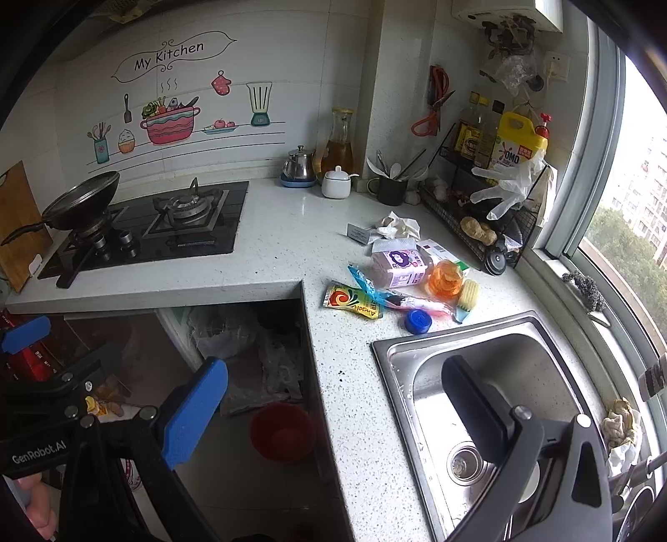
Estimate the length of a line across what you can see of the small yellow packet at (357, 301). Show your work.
Physical size ≈ 9.7 cm
Edge pixels: (325, 293), (382, 307)
Apparent size = sqrt((382 - 325)^2 + (307 - 293)^2) = 59 px
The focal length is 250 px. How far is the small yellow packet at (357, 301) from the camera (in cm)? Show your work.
Distance from the camera = focal length * physical size / apparent size = 250 * 9.7 / 59 = 41.1 cm
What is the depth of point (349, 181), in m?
0.70
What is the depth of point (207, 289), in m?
0.42
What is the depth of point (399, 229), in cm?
57.4
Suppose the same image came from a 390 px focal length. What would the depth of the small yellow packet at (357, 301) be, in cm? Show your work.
Distance from the camera = focal length * physical size / apparent size = 390 * 9.7 / 59 = 64.1 cm
